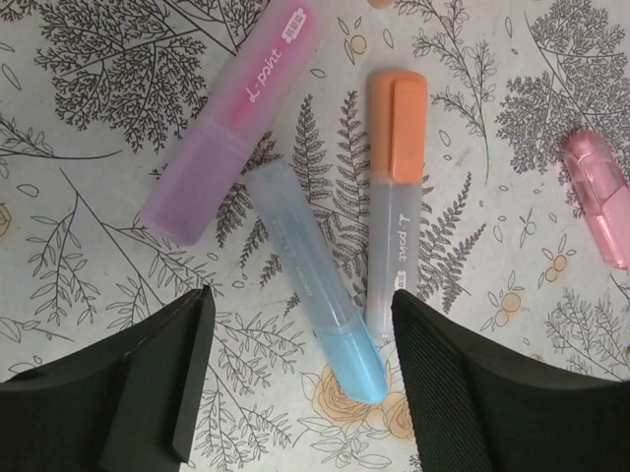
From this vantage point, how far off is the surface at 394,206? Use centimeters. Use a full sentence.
In camera coordinates, the surface at 394,206 has a depth of 18.2 centimeters.
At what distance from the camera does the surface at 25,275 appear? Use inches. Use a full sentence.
The distance from the camera to the surface at 25,275 is 6.2 inches.
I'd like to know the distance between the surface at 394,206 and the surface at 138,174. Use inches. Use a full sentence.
Between the surface at 394,206 and the surface at 138,174, the distance is 4.1 inches.
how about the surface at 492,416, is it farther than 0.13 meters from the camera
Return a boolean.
false
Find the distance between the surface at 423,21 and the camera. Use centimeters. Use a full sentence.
Along the camera's viewing axis, the surface at 423,21 is 18.5 centimeters out.
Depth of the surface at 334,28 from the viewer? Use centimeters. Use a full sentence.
Measured from the camera, the surface at 334,28 is 17.4 centimeters away.
